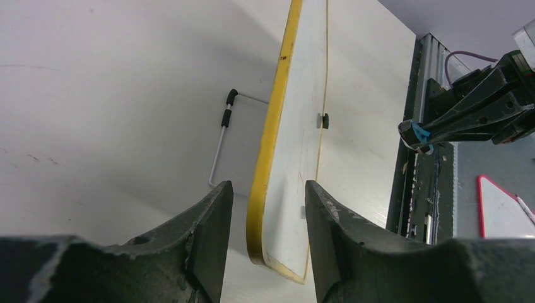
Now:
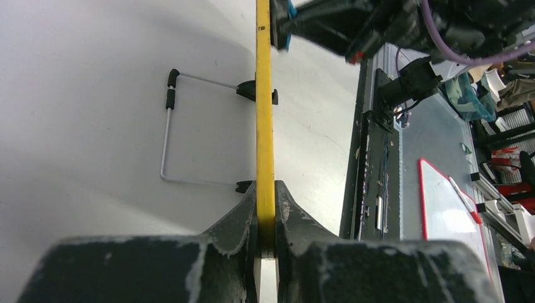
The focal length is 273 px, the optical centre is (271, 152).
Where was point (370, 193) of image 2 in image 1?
[417, 211]
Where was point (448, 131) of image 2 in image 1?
[517, 145]
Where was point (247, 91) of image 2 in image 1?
hidden
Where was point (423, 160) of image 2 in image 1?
[483, 176]
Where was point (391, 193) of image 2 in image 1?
[443, 212]
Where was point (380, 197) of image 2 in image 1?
[429, 216]
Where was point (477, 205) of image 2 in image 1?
out of view
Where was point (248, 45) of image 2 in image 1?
hidden
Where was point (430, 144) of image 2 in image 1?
[493, 160]
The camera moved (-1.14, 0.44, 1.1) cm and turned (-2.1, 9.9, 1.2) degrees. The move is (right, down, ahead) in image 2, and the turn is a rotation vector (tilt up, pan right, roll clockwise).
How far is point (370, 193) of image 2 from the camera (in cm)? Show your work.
In image 1: (417, 211)
Lens distortion: small
Without the rotation = (417, 211) rotated by (2.1, -9.9, -1.2) degrees = (361, 194)
Parallax in x = 361 − 370 = -9 px, too small to triangulate
Estimated depth ≈ 53.8 cm
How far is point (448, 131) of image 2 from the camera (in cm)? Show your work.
In image 1: (517, 145)
Lens distortion: small
Without the rotation = (517, 145) rotated by (2.1, -9.9, -1.2) degrees = (442, 132)
Parallax in x = 442 − 448 = -6 px, too small to triangulate
Estimated depth ≈ 91.9 cm
